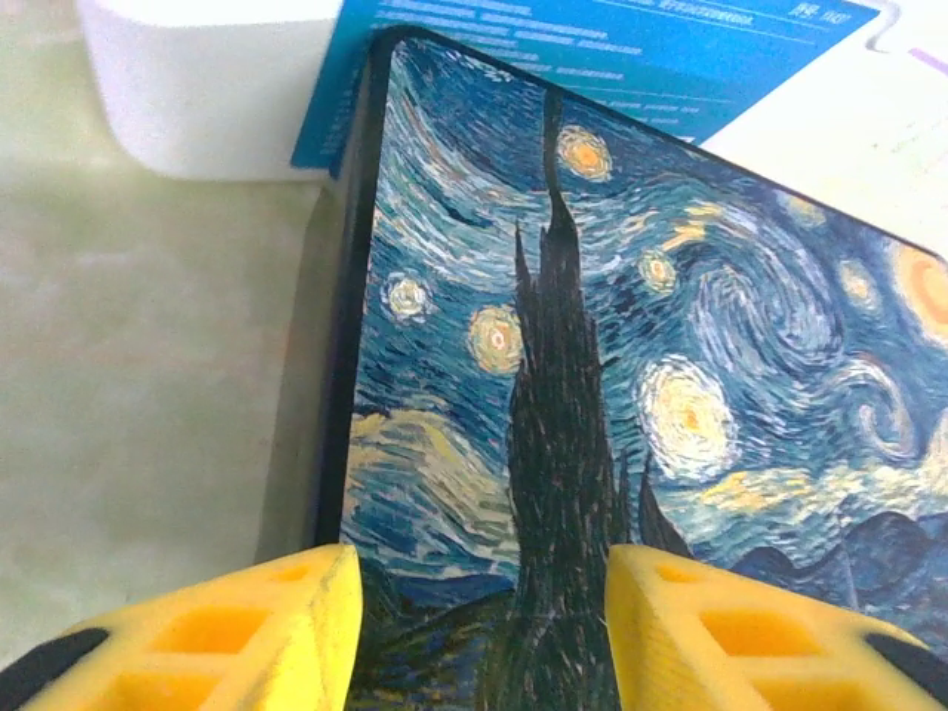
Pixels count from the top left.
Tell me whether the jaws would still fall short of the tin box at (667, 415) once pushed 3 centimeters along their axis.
yes

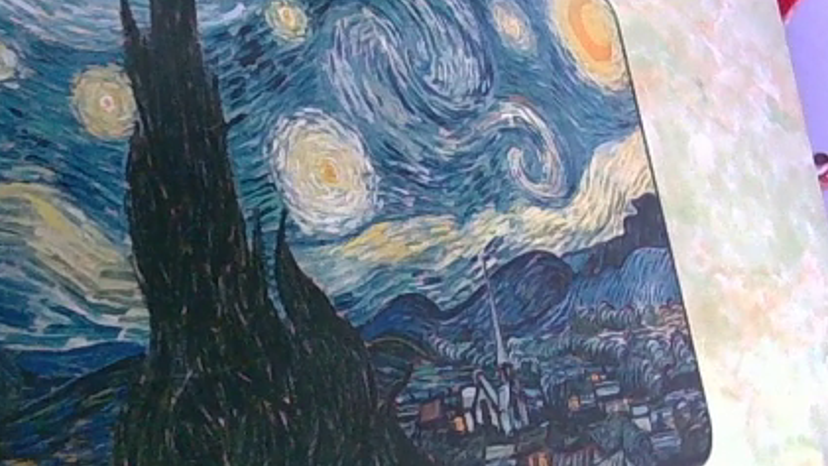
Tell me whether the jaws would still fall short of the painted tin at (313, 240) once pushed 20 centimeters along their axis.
no

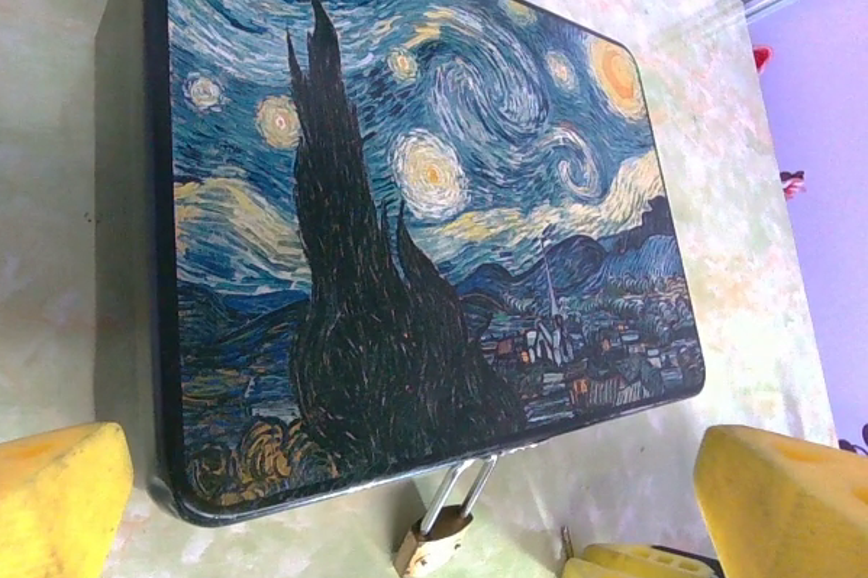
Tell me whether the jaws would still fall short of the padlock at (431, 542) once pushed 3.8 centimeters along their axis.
yes

